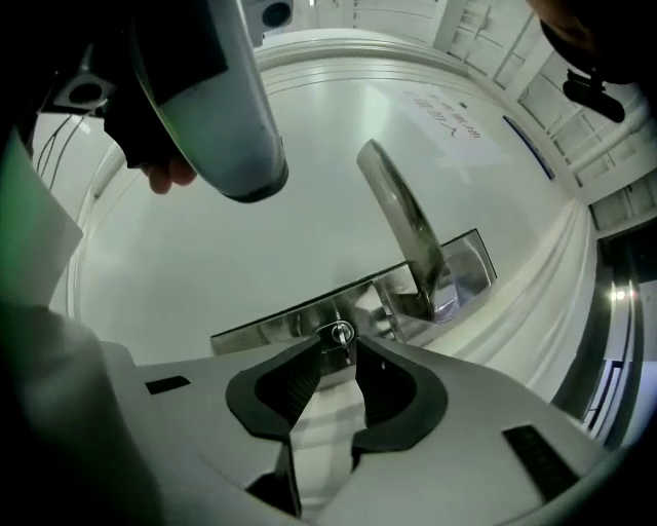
- Depth to the point at <379, 240>, please. Report lengths in millimeters. No need to be exact. Just the number.
= 154
- Determine whether the handle located at <404, 221> is located at a distance greater than 200 millimeters from the camera.
= no
- Determine the distance from the lock located at <337, 333> to the handle located at <404, 221>. Report lengths in millimeters. No need to be exact. Just the number.
= 100
- Looking at this photo, is the point at <329, 280> or the lock located at <337, 333> farther from where the picture was taken?
= point at <329, 280>
- How far from the camera would you say the point at <451, 218> is (millimeters)? No need to be exact. Just the number.
= 158
- The point at <399, 125> is how far from the point at <205, 224> (millimeters)? No need to be exact. Just the number.
= 326
- Tell me which of the point at <399, 125> and the point at <292, 226> sits nearer to the lens.
= point at <292, 226>
